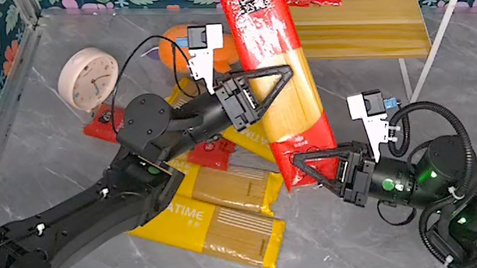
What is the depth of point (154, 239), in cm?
89.2
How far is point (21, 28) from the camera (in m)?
1.248
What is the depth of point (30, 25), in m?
1.270
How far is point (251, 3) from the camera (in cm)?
67.6
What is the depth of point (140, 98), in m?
0.606
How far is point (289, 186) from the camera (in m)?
0.704
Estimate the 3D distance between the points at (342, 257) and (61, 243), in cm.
53.4
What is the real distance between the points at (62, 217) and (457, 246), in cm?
45.8
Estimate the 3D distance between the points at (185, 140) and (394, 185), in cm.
27.6
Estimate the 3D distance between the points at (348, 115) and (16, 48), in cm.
89.3
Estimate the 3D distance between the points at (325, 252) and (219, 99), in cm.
41.0
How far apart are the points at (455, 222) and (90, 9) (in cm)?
96.1
